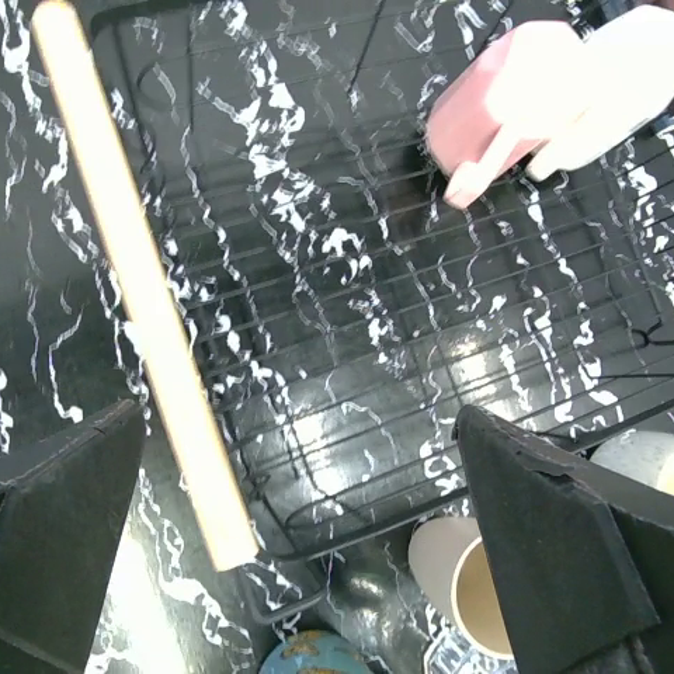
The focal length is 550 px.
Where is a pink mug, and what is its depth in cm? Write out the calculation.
Position in the image: (524, 90)
Endpoints: (470, 66), (535, 147)
Size in pixels = √((535 - 470)² + (147 - 66)²) = 104 px
Actual size ≈ 7.5 cm
Distance = focal length × actual size / size in pixels = 550 × 7.5 / 104 = 39.7 cm
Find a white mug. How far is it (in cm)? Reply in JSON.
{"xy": [445, 553], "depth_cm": 35.6}
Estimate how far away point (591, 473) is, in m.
0.10
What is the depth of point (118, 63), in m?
0.44
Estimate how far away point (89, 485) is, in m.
0.11
